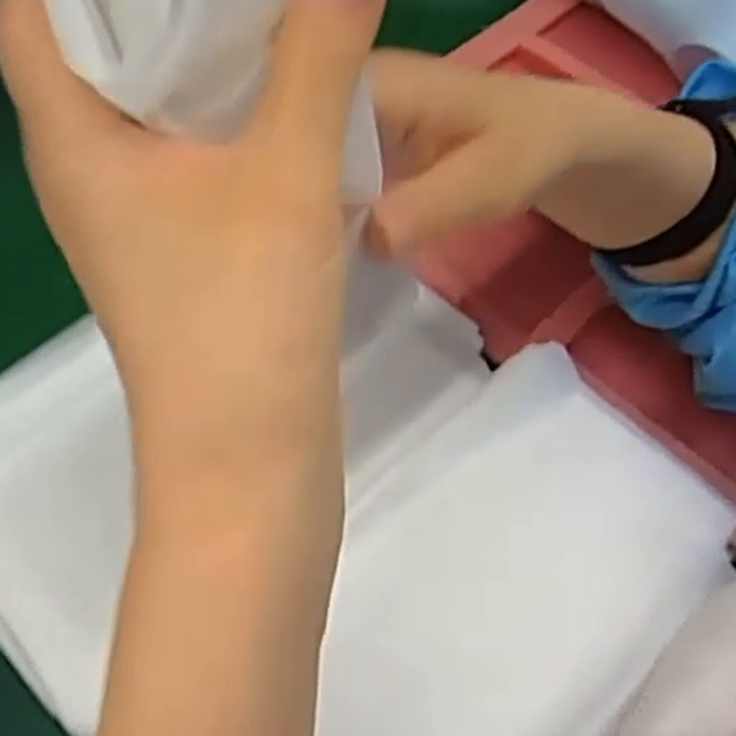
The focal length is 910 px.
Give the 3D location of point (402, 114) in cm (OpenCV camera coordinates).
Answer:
(1.0, -7.7, 27.0)

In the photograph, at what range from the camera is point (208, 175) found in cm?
17.4

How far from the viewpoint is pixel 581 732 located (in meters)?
0.379

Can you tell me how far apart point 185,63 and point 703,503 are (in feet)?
1.090

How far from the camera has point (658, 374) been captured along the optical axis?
0.469 metres

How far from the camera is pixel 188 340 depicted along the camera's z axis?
0.579 feet

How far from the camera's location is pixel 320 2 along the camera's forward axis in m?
0.176

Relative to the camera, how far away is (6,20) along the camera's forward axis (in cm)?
18.7

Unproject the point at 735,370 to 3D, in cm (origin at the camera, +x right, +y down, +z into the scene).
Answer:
(15.3, -0.3, 42.1)

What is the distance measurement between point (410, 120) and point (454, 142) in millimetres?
17

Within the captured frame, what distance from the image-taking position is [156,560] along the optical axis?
19.0 centimetres

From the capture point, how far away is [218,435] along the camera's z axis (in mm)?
179

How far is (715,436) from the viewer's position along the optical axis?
0.464 m

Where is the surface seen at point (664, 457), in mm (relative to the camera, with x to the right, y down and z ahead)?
(127, 35, 438)
